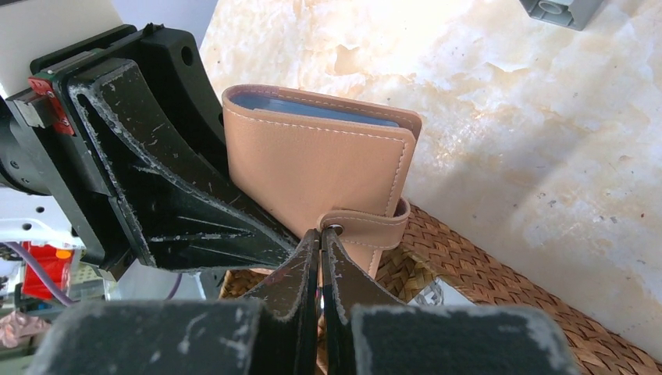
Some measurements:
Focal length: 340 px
**Question:** Does the card holder at (x=320, y=148) have a width larger than 10 cm? (yes/no)
**Answer:** No

**Question:** What distance separates the card holder at (x=320, y=148) from the basket at (x=435, y=254)? Give it in centimetres.
**Answer:** 10.0 cm

**Question:** When you look at this picture and think about how far things are from the camera, which would you say is nearer, the card holder at (x=320, y=148) or the basket at (x=435, y=254)?
**Answer:** The card holder

